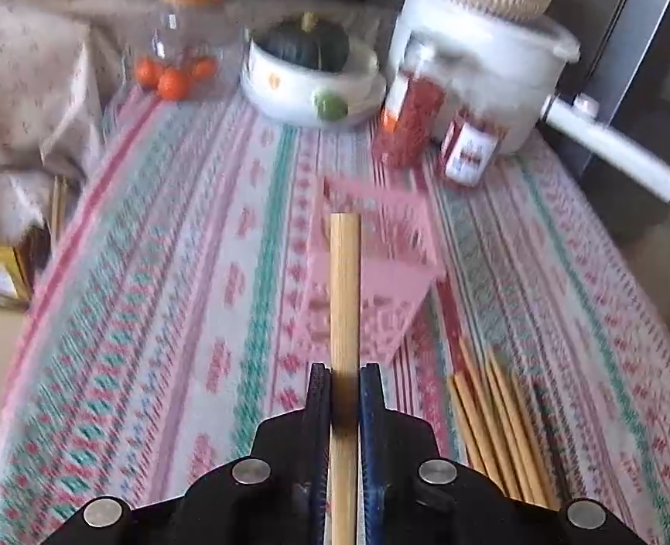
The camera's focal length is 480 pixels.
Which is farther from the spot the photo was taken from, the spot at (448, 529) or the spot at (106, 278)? spot at (106, 278)
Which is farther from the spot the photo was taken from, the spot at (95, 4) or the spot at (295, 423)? spot at (95, 4)
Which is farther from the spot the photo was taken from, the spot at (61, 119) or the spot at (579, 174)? spot at (579, 174)
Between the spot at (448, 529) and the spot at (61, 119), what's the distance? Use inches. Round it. 26
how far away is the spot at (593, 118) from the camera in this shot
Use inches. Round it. 20
